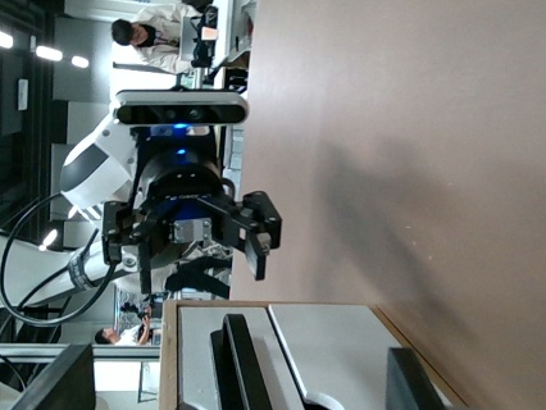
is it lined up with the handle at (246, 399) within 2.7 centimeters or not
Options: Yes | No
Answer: No
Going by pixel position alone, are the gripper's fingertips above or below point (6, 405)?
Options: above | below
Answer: above
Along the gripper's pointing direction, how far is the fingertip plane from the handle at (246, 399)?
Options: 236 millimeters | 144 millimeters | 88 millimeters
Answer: 88 millimeters
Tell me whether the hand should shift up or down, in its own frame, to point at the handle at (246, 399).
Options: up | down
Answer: down
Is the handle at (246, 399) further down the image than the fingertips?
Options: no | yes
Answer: yes
